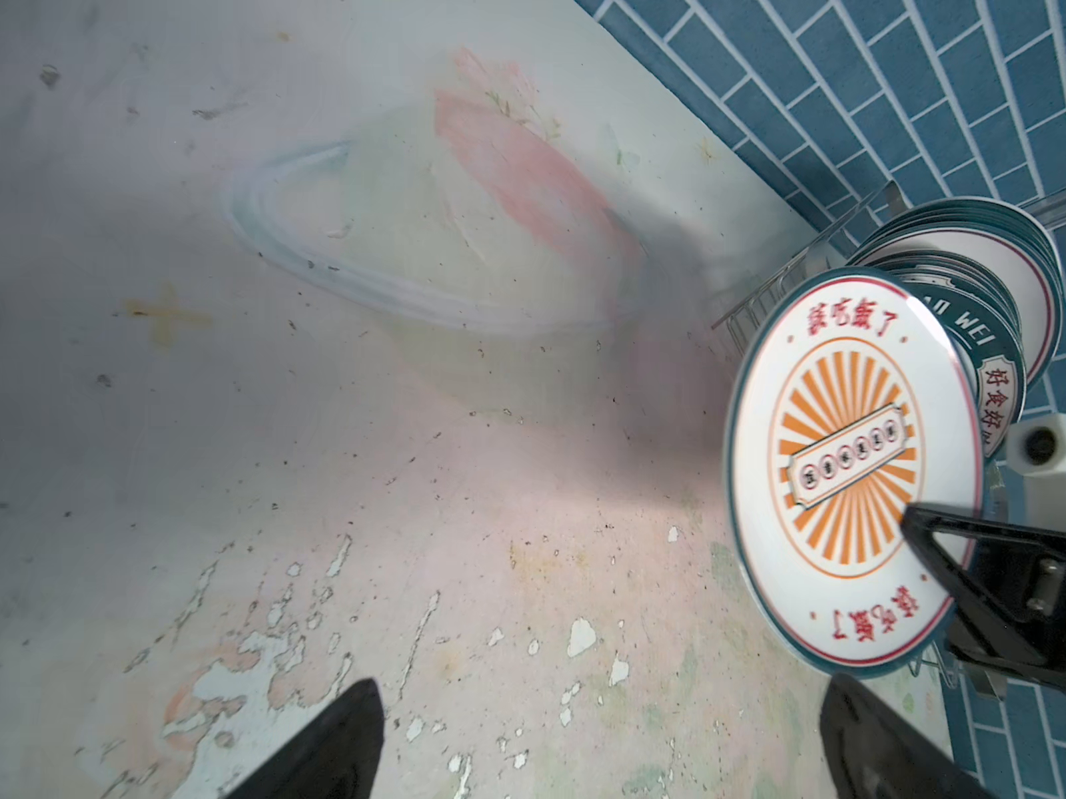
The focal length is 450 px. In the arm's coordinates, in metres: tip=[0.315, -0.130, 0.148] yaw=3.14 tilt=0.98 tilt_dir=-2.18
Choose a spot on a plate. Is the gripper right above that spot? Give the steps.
Plate: at (849, 470)
Going straight down, the gripper lands at: (384, 638)
Offset right in the image ≈ 0.168 m
Offset up in the image ≈ 0.069 m
Image right, in the arm's axes = (cos(yaw), sin(yaw)) = (cos(3.14), sin(3.14)) = (-1.000, 0.002)
Image up, in the arm's axes = (-sin(yaw), cos(yaw)) = (-0.002, -1.000)
Move = offset right × image right + offset up × image up = 0.168 × (-1.000, 0.002) + 0.069 × (-0.002, -1.000) = (-0.168, -0.069) m
Goal = tip + move = (0.315, -0.130) + (-0.168, -0.069) = (0.147, -0.199) m
Length of the move = √((-0.168)² + (-0.069)²) = 0.182 m
Lined up (within 0.02 m)? 0.182 ≥ 0.02, so no
